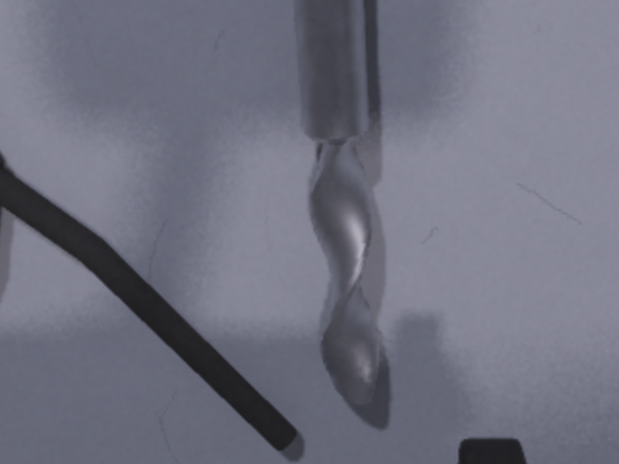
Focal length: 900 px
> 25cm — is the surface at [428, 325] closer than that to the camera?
Yes
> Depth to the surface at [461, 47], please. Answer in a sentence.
The depth of the surface at [461, 47] is 16.1cm.
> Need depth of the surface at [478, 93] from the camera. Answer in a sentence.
Relative to the camera, the surface at [478, 93] sits at a depth of 16.4cm.
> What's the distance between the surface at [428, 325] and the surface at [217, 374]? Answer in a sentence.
The distance from the surface at [428, 325] to the surface at [217, 374] is 4.4cm.
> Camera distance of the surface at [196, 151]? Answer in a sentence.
Relative to the camera, the surface at [196, 151] sits at a depth of 17.2cm.
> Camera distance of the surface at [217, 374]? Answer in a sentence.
From where the picture was taken, the surface at [217, 374] is about 18.4cm away.
